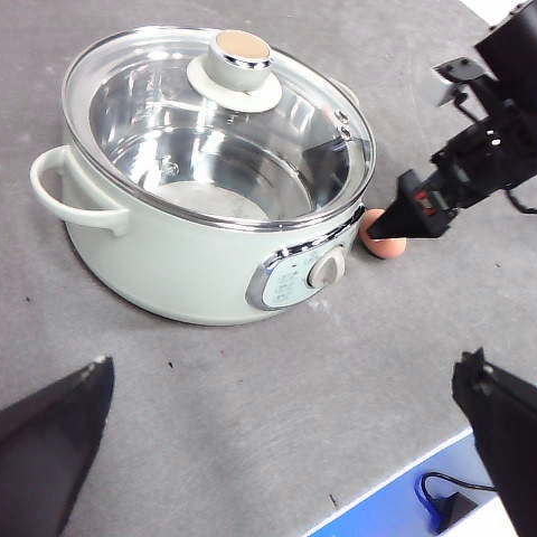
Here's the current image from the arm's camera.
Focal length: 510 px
Measured from the fingertips, the pot near <215, 161> is 41 cm away.
I need to move sideways to line up with the egg near <386, 248>, and the move is 10 cm right.
The lid near <284, 167> is located 40 cm from the end effector's fingertips.
The along-axis distance from the fingertips to the egg near <386, 248> works out to 39 cm.
